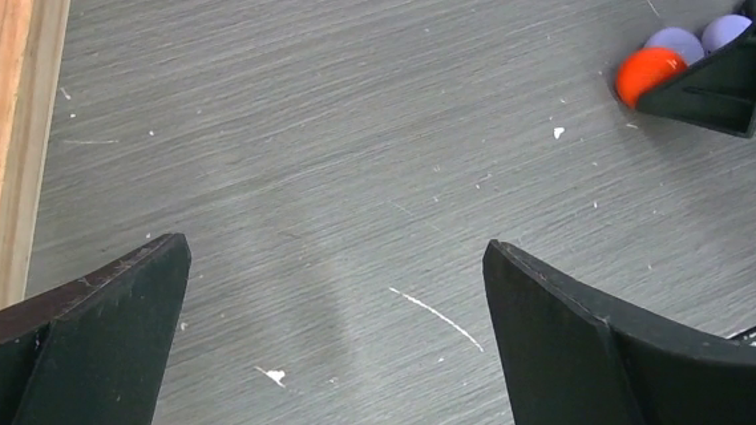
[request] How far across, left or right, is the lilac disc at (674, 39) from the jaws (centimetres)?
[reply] right: 26.9 cm
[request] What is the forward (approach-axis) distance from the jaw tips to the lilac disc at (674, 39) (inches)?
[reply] about 10.9 in
